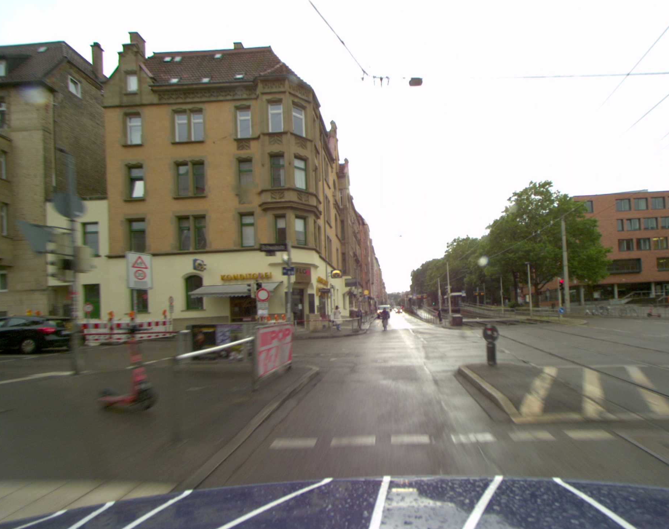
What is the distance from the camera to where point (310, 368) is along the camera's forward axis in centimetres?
926

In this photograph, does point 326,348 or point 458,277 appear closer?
point 326,348

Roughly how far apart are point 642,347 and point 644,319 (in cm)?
2016

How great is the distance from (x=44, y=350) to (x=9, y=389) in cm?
681

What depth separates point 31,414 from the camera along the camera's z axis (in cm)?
585

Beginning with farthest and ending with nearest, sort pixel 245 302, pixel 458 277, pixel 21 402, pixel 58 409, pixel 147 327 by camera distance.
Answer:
pixel 458 277, pixel 245 302, pixel 147 327, pixel 21 402, pixel 58 409

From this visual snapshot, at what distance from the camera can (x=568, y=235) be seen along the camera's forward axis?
120ft

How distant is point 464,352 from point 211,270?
16.2 metres

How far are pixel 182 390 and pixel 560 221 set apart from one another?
44.8m

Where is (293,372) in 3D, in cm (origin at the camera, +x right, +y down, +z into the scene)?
(-93, 262, 797)

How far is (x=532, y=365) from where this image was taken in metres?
8.64

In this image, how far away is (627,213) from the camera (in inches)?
1872

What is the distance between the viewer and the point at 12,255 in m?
24.4

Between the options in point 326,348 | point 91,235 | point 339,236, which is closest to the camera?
point 326,348

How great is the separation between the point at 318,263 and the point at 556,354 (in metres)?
15.3

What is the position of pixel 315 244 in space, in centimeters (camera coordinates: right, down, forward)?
(-102, -121, 2215)

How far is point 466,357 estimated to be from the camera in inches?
425

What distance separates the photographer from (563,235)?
35.4 metres

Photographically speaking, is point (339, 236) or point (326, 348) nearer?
point (326, 348)

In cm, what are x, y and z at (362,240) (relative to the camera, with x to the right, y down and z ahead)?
(550, -419, 6079)

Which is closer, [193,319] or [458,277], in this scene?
[193,319]

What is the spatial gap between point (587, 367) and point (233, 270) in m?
19.1

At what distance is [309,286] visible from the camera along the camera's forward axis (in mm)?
21835
